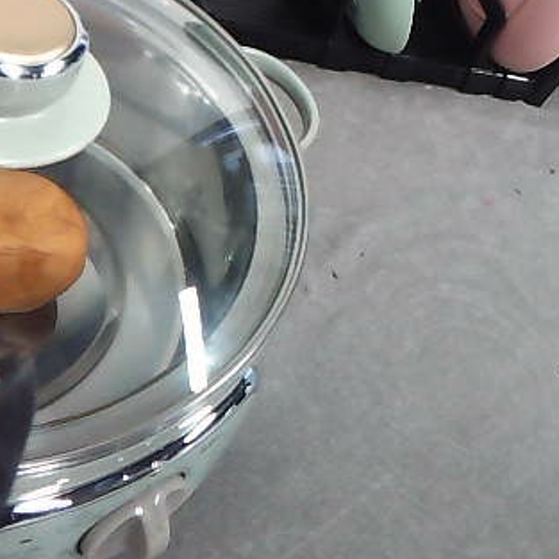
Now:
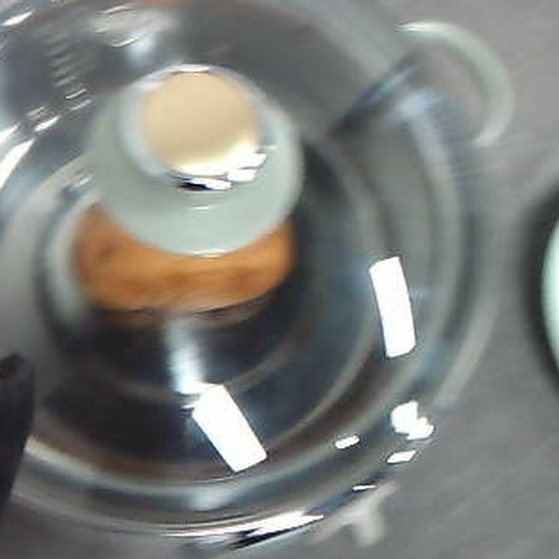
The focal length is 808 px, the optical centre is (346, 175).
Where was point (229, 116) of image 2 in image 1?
[43, 19]
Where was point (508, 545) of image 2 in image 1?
out of view
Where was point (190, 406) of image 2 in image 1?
out of view
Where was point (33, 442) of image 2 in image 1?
on the gripper
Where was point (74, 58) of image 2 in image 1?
out of view
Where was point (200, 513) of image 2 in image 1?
out of view
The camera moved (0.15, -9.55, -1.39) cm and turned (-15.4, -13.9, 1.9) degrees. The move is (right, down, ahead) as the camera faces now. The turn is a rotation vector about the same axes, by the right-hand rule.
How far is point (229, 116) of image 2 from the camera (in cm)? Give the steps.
Same point in image 1: (43, 19)
Lens distortion: small
Corrected for the turn = (43, 19) rotated by (15.4, 13.9, -1.9) degrees = (227, -200)
Shift in y = -200 − 116 = -316 px
Pixels from centre = -200 − 175 = -375 px
Depth = (focal length × move down − pixels from centre × move ahead) ÷ shift = (808 × (-9.55) − (-375) × (-1.39)) ÷ (-316) = (-7716.4 − 521.25) ÷ (-316) = -8237.65 ÷ (-316) = 26.1 cm
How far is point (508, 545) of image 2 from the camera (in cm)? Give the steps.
Same point in image 1: out of view, so can't triangulate
Estimated depth ≈ 41.3 cm
